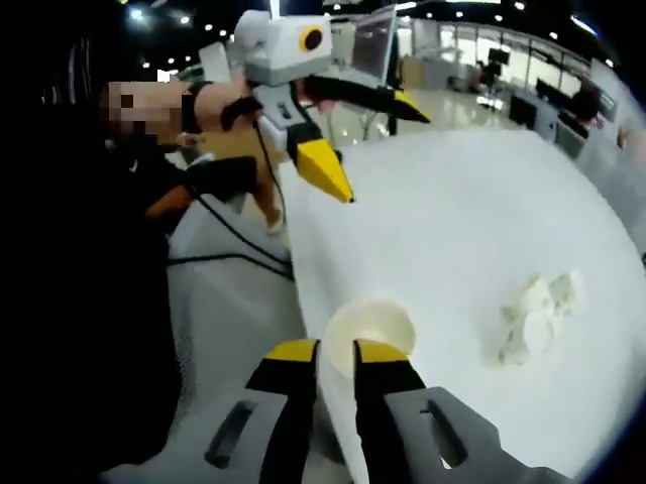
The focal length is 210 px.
### Is the tabletop @ (474,232) nearer to the point the photo was taken from than the upright paper cup @ (369,326)?
no

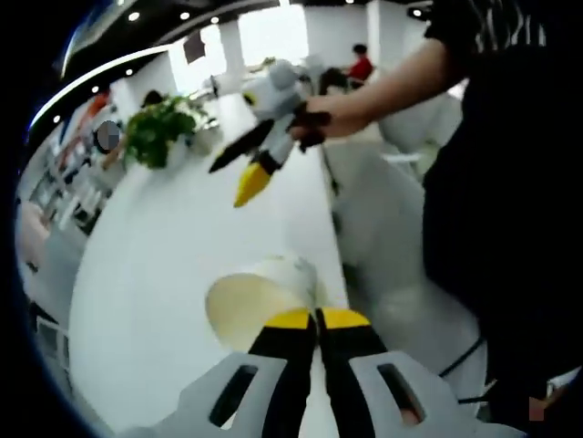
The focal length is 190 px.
### Is the spot at (237,167) nearer to the point the photo was taken from than the table @ (165,265)?
no

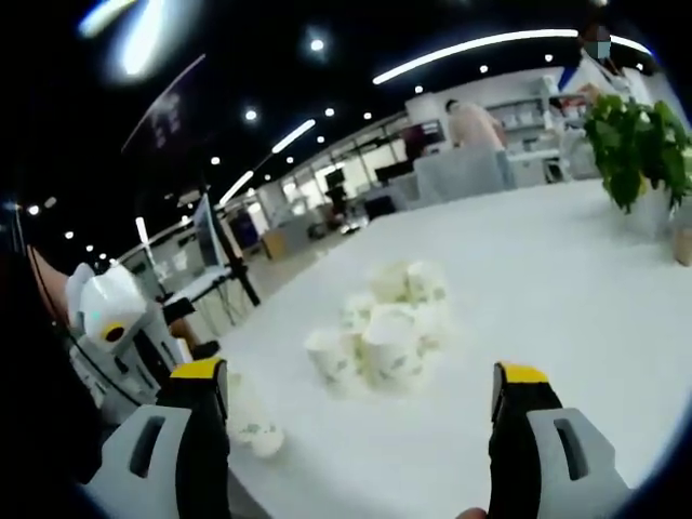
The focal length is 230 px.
### Is the loose cups @ (384,324) nearer to the point the photo was taken from than the spot at (307,151)?
yes

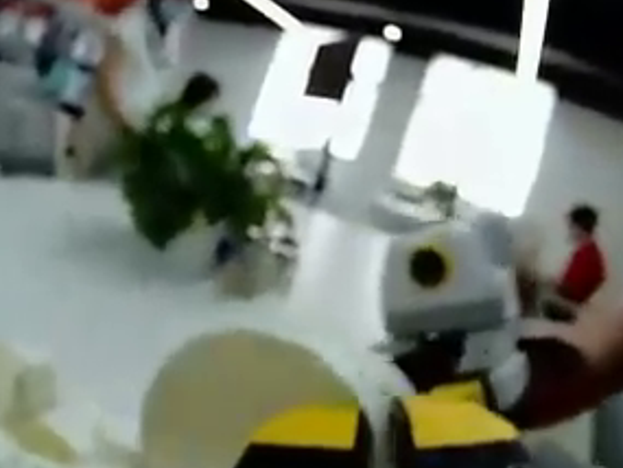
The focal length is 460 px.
### Is the spot at (449,440) nearer to the point the photo was taken from than the spot at (294,138)?
yes

